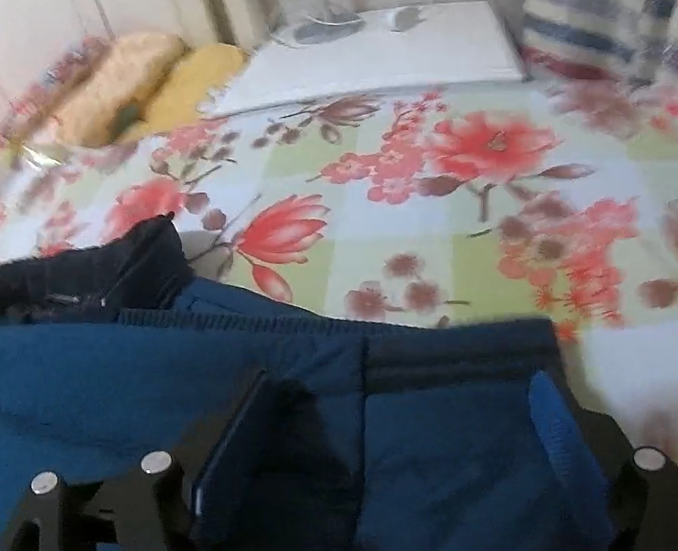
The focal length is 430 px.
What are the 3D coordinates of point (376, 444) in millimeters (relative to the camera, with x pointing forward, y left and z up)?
(135, -11, -57)

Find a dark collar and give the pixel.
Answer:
(79, 277)

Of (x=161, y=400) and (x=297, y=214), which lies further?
(x=297, y=214)

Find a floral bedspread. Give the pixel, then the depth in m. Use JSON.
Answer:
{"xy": [474, 228], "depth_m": 0.218}

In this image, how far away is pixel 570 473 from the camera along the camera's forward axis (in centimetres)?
8.0

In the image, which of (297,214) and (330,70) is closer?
(297,214)

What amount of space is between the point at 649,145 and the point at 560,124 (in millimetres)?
67

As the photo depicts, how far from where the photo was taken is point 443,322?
0.622ft

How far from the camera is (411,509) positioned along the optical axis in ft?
0.39

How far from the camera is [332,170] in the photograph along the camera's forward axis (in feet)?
0.91

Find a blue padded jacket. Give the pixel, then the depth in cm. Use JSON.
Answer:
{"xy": [142, 387], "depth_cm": 14.7}

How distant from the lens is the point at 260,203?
0.27 metres

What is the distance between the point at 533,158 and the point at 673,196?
9.5 cm

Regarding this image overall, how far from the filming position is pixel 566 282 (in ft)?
0.61

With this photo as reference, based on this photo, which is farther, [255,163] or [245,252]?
[255,163]

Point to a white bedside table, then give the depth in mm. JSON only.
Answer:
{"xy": [391, 48], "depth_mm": 720}

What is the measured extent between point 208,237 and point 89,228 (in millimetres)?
151

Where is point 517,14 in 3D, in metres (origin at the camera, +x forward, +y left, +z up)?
(0.808, -0.400, 0.621)

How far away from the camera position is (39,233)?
35.9cm

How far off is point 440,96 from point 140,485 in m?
0.32

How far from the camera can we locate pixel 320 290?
0.716 feet
